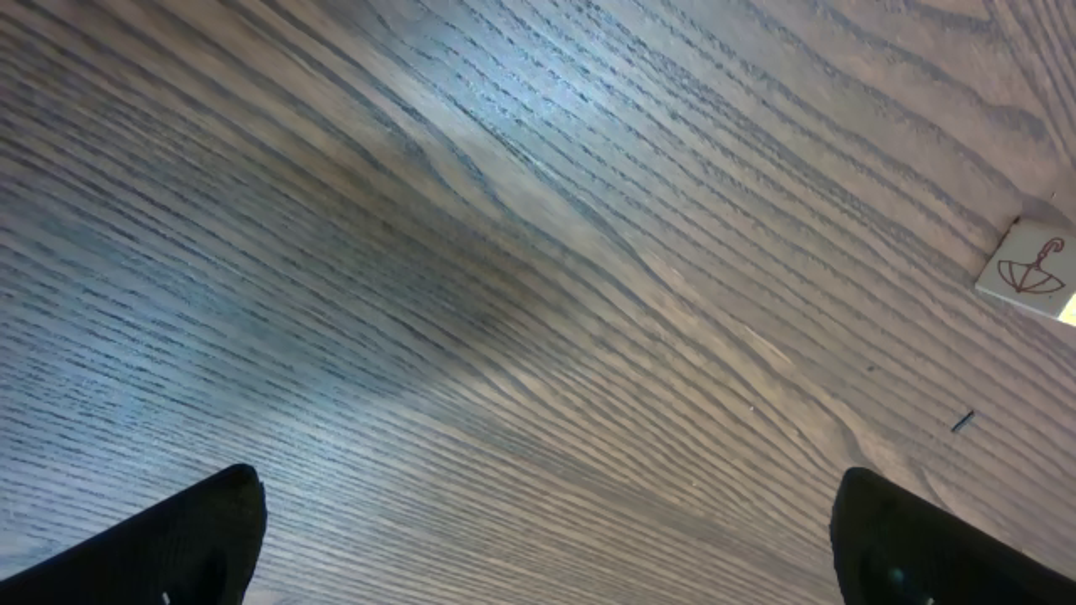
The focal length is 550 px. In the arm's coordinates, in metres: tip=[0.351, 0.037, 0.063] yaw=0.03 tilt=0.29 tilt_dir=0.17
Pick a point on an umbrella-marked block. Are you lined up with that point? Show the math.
Umbrella-marked block: pixel (1029, 274)
Spot straight below the gripper: (465, 320)
Offset right in the picture ≈ 0.207 m
Offset up in the picture ≈ 0.000 m
Picture right, in the arm's axes = (cos(yaw), sin(yaw)) = (cos(0.03), sin(0.03)) = (1.000, 0.030)
Picture up, in the arm's axes = (-sin(yaw), cos(yaw)) = (-0.030, 1.000)
Move = offset right × picture right + offset up × picture up = 0.207 × (1.000, 0.030) + 0.000 × (-0.030, 1.000) = (0.207, 0.006) m
Goal = tip + move = (0.351, 0.037) + (0.207, 0.006) = (0.558, 0.043) m
Length of the move = √(0.207² + 0.006²) = 0.207 m
Lined up (within 0.02 m)? 0.207 ≥ 0.02, so no
